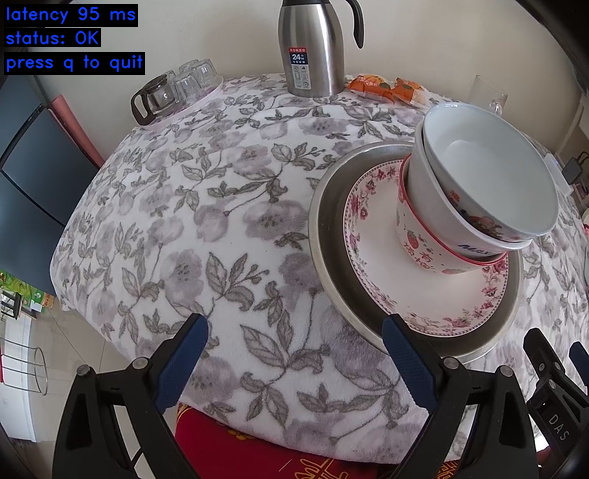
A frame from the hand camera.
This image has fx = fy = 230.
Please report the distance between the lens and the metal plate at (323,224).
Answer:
roughly 0.180 m
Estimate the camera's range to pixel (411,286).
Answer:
roughly 0.177 m
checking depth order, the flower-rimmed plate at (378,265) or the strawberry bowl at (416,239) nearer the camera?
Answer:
the strawberry bowl
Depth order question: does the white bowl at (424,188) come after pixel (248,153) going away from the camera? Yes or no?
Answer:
no
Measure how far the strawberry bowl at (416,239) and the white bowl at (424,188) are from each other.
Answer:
roughly 0.043 m
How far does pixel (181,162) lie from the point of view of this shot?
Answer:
roughly 0.339 m
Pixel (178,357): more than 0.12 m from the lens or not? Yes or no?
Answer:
no
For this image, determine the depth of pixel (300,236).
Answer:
roughly 0.248 m
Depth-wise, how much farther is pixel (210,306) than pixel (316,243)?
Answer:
roughly 0.054 m
